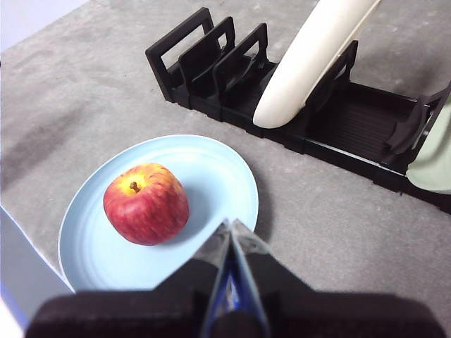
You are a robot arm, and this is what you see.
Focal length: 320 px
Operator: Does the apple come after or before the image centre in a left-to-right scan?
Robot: Before.
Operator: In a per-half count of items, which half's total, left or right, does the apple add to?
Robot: Left.
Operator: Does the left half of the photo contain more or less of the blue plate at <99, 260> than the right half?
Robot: More.
